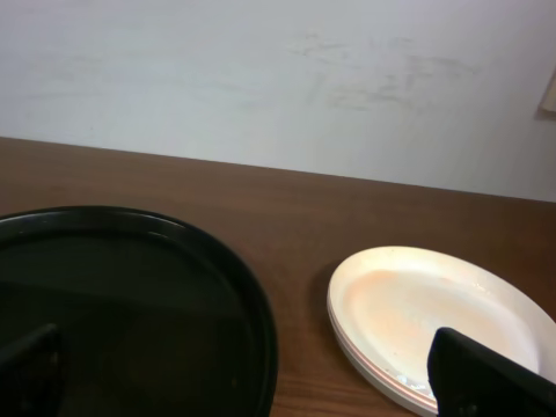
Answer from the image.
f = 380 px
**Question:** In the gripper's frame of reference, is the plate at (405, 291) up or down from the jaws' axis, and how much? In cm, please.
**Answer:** down by 16.0

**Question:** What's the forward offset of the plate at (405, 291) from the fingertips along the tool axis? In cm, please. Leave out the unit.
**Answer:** 23.4

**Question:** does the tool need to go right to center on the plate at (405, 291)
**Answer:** Yes

